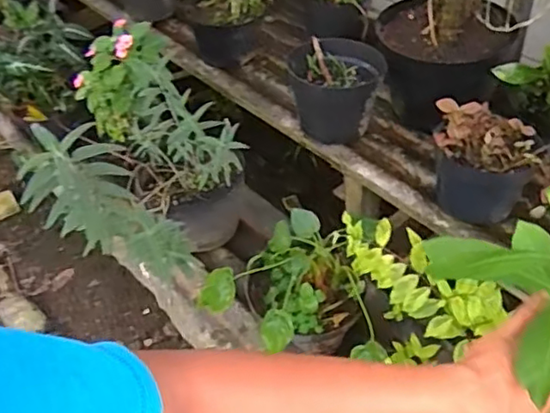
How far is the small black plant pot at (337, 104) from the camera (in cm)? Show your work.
Endpoints: (337, 37), (337, 144)
Real span ≈ 20.9 cm
Apparent span = 144 − 37 = 107 px
Focal length ≈ 610 px
Depth = focal length × real span ÷ apparent span = 610 × 20.9 ÷ 107 = 119.1 cm
